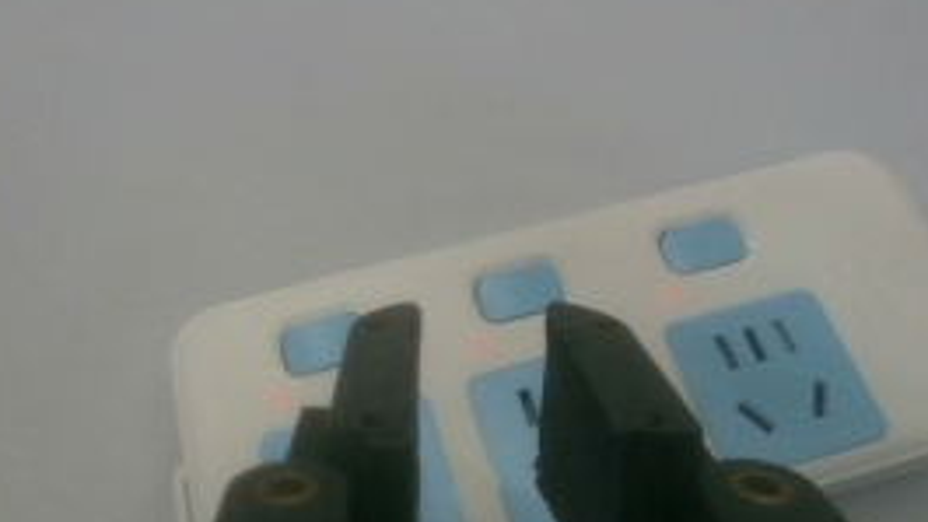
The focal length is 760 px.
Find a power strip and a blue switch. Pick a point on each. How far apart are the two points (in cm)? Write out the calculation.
Power strip: at (775, 271), depth ≈ 16.2 cm
Blue switch: at (516, 289), depth ≈ 16.2 cm
Offset in the image plane ≈ 5.6 cm
Depth offset = 16.2 - 16.2 = 0.0 cm
Straight-line distance = √(offset in the image plane² + depth offset²) = √(5.6² + 0.0²) = 5.6 cm
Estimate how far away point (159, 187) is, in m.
0.213
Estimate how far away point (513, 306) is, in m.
0.160
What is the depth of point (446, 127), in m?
0.220
